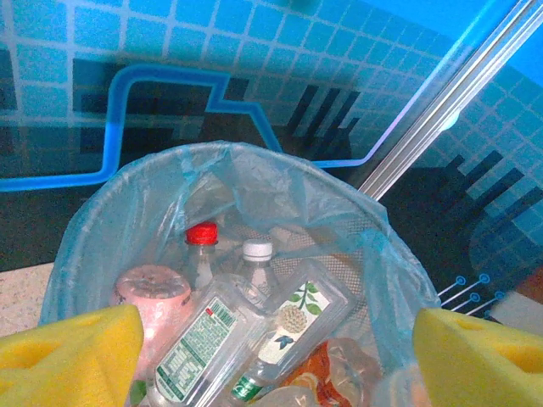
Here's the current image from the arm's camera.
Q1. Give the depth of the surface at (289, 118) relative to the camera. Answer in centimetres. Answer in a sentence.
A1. The camera's distance to the surface at (289, 118) comes out to 45.4 cm.

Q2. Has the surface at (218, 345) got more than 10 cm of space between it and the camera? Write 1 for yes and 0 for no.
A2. 1

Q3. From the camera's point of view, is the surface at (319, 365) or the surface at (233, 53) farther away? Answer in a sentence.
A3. Between the surface at (233, 53) and the surface at (319, 365), the greater distance from the camera belongs to the surface at (233, 53).

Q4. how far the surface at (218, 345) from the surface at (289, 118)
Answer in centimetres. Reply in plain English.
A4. Straight-line distance, the surface at (218, 345) to the surface at (289, 118): 31.7 cm.

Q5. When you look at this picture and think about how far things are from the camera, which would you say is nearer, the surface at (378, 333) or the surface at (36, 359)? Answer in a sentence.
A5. Depth-wise, of the surface at (378, 333) and the surface at (36, 359), the nearer is the surface at (36, 359).

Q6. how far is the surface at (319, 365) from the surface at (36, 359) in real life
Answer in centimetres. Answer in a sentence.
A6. The direct distance between the surface at (36, 359) and the surface at (319, 365) works out to 21.7 cm.

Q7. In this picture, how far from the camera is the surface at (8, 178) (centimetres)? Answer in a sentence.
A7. The depth of the surface at (8, 178) is 31.7 cm.

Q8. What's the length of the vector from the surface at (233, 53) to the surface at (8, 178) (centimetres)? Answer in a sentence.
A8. The straight-line distance between the surface at (233, 53) and the surface at (8, 178) is 25.3 cm.

